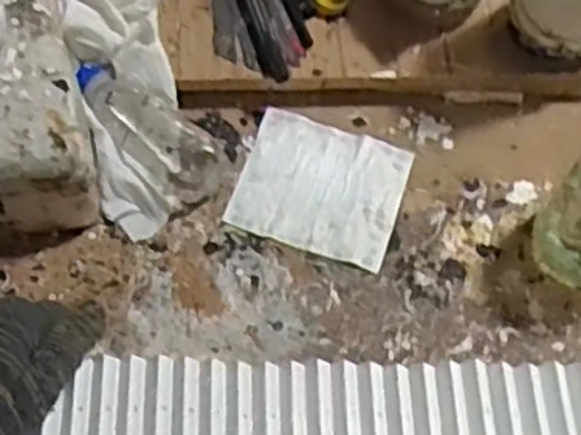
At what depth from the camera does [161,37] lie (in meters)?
0.721

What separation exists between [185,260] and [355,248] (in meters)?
0.133

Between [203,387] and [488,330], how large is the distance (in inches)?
10.20

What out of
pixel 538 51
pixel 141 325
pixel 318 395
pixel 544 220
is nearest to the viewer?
pixel 318 395

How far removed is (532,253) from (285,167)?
20.5 cm

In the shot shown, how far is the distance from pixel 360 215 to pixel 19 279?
0.268m

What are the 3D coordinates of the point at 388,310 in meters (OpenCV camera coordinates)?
(0.072, 0.070, 0.661)

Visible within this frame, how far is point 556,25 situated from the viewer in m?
0.725

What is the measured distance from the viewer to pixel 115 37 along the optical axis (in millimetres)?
687

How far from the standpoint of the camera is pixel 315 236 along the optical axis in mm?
683

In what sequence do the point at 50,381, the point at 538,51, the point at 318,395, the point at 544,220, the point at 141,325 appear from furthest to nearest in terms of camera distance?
the point at 538,51 > the point at 544,220 > the point at 141,325 > the point at 318,395 > the point at 50,381

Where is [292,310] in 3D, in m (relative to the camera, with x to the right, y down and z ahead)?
(0.001, 0.069, 0.647)

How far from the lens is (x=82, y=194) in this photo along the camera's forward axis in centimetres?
60.6

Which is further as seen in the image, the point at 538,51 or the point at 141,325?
the point at 538,51

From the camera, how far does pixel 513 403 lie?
1.732 ft

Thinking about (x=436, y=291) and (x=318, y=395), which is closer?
(x=318, y=395)

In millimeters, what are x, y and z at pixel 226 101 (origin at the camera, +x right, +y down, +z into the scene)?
(-53, -95, 729)

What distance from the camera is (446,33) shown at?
0.772m

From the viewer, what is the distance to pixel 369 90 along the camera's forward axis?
0.762m

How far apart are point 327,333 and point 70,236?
0.206 meters

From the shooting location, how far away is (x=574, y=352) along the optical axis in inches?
26.36

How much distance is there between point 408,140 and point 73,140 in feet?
0.962

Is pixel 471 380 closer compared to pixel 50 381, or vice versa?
pixel 50 381
